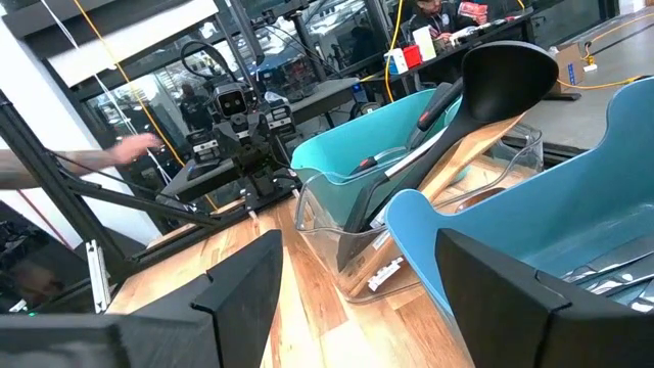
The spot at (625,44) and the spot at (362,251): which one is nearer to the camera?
The spot at (362,251)
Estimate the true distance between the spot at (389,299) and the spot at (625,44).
~4.31 m
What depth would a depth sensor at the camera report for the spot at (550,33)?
~3.45 m
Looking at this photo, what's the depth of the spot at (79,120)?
~3.14 m
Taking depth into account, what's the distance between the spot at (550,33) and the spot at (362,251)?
~4.15 m
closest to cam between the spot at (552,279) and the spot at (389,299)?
The spot at (552,279)
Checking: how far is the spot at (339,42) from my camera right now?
~3.29 m
